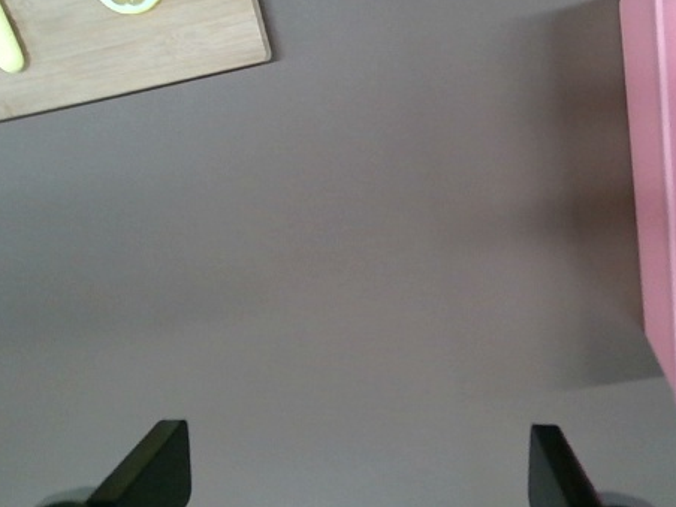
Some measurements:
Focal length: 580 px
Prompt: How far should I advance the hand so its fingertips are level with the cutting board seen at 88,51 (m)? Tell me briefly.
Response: Something like 0.301 metres.

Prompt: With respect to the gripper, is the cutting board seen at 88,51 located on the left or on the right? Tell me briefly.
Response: My answer: left.

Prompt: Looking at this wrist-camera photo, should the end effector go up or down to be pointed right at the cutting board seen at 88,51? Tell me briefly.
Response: Move the hand up.

